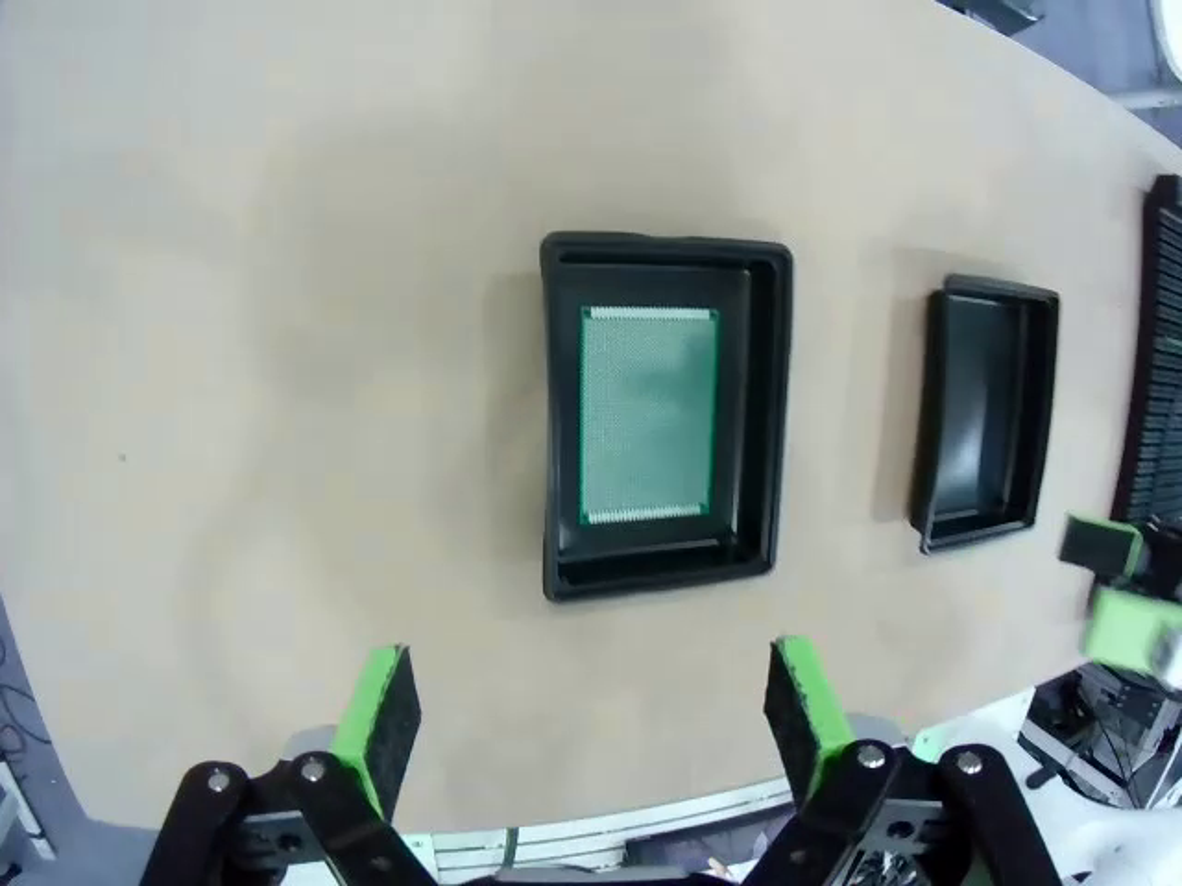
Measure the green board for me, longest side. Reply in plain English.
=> I'd guess 0.122 meters.
